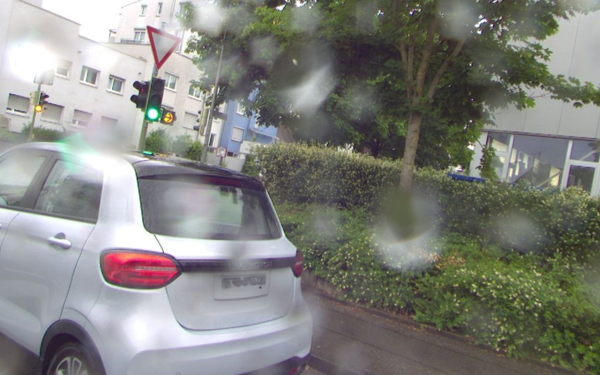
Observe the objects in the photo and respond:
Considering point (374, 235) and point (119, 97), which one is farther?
point (119, 97)

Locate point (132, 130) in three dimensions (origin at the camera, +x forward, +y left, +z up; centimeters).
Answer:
(4337, 1437, 472)

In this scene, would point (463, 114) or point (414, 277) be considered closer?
point (414, 277)

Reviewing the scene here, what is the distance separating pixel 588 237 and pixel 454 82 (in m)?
3.64

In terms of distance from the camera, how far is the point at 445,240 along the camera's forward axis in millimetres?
7774

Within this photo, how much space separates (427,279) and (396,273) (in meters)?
0.38

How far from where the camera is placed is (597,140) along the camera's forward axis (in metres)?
15.4

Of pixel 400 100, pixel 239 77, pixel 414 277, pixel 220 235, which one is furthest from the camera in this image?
pixel 239 77

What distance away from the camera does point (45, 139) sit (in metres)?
32.5

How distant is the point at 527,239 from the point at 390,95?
9.64ft

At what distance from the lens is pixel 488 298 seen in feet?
19.2

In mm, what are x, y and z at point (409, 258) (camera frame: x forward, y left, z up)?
(6735, -1379, -862)

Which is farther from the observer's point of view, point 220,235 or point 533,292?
point 533,292

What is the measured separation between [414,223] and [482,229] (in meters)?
1.20

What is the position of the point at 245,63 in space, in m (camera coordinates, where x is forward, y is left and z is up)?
(16.18, 1.73, 3.78)

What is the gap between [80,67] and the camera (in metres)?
37.8

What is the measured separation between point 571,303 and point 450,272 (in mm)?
1309

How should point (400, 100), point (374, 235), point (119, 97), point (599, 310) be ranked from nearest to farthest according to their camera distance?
point (599, 310), point (374, 235), point (400, 100), point (119, 97)

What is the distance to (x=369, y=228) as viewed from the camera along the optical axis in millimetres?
8077

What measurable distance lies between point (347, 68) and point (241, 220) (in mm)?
5884

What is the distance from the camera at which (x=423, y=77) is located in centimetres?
828

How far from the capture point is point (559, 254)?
7171mm

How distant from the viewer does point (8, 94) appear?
110 feet
